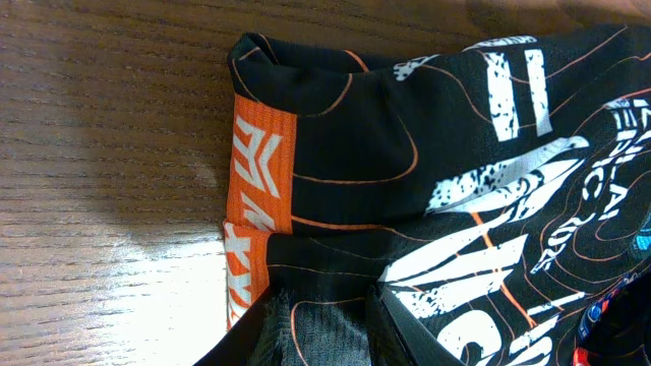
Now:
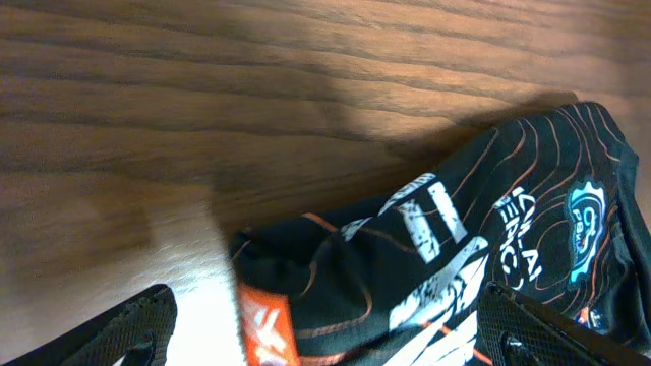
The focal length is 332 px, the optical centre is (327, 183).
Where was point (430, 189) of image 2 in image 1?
[527, 53]
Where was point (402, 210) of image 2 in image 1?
[487, 59]
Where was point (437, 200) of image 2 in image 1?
[531, 72]
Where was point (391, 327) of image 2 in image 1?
[431, 205]
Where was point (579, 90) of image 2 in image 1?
out of view
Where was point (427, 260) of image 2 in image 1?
[500, 139]
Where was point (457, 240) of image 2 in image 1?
[539, 132]
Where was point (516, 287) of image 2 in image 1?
[581, 220]
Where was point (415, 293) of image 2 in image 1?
[474, 174]
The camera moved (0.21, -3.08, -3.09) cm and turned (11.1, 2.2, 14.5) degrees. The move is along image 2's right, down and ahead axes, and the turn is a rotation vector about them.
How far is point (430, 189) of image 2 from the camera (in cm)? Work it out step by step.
Same point in image 1: (527, 53)
Lens distortion: small
Without the rotation = (527, 53) rotated by (-11.1, -2.2, -14.5) degrees = (470, 84)
Disparity in y = 84 - 189 = -105 px
Pixels from centre = 84 - 183 = -99 px
Depth = (focal length * move down - pixels from centre * move ahead) / disparity = (332 * (-3.08) - (-99) * (-3.09)) / (-105) = (-1022.56 - 305.91) / (-105) = -1328.47 / (-105) = 12.7 cm
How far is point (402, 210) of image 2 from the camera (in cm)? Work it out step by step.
Same point in image 1: (487, 59)
Lens distortion: small
Without the rotation = (487, 59) rotated by (-11.1, -2.2, -14.5) degrees = (437, 98)
Disparity in y = 98 - 210 = -112 px
Pixels from centre = 98 - 183 = -85 px
Depth = (focal length * move down - pixels from centre * move ahead) / disparity = (332 * (-3.08) - (-85) * (-3.09)) / (-112) = (-1022.56 - 262.65) / (-112) = -1285.21 / (-112) = 11.5 cm
